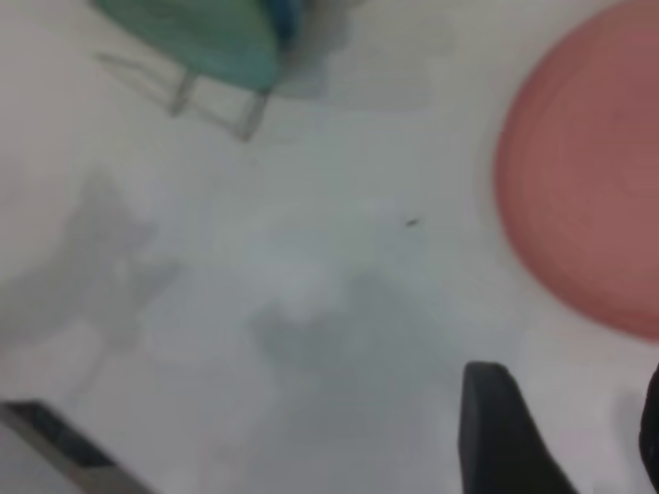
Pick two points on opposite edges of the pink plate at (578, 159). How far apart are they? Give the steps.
Actual size ≈ 16.6 cm
Edge pixels: (577, 30), (577, 308)
Apparent size = 308 - 30 = 278 px
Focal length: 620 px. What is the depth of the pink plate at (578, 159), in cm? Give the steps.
Distance = focal length · actual size / apparent size = 620 · 16.6 / 278 = 37.0 cm
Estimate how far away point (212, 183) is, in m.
0.491
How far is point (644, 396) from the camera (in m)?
0.320
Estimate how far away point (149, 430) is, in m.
0.463
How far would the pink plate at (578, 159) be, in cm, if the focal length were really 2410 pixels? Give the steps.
Distance = focal length · actual size / apparent size = 2410 · 16.6 / 278 = 143.9 cm
